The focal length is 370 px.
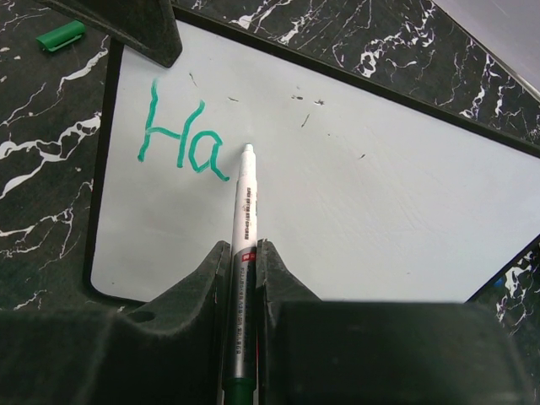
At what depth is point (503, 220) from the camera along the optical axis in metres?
0.24

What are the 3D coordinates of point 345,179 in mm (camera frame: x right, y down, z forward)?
(44, -14, 216)

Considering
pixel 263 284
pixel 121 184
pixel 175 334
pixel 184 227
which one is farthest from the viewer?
pixel 184 227

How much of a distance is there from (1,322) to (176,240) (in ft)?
0.70

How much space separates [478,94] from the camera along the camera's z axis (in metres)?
0.52

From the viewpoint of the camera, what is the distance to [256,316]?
0.382 feet

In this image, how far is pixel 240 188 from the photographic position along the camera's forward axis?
0.16 m

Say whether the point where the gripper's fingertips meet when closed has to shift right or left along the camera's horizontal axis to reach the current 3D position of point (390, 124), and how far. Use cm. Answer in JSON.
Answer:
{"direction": "right", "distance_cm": 7.5}

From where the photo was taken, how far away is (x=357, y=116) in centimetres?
19.3

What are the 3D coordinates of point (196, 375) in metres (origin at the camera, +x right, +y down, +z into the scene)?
(-0.014, 0.032, 0.067)

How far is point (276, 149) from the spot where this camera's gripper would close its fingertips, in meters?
0.07

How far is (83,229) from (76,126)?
0.299 ft

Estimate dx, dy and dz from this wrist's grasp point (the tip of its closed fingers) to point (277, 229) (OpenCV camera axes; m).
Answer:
(0.015, -0.001, 0.089)

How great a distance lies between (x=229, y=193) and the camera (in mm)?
219

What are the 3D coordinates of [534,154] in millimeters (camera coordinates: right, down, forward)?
(155, -28, 215)

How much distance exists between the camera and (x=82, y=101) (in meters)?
0.32

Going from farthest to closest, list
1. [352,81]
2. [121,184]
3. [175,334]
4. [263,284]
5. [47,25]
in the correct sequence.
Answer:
[47,25] → [121,184] → [352,81] → [263,284] → [175,334]

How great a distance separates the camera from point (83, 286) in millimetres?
285

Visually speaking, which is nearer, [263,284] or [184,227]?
[263,284]

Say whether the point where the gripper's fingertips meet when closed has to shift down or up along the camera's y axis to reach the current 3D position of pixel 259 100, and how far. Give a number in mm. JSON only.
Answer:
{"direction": "up", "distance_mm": 70}

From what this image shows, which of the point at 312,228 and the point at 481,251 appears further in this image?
the point at 481,251

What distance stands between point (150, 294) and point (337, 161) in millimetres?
171

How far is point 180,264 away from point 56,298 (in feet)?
0.36

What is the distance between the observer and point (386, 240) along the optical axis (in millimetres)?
249

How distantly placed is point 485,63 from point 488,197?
0.41 m

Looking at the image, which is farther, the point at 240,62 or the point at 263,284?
the point at 240,62

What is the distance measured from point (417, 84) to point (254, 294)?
0.44 meters
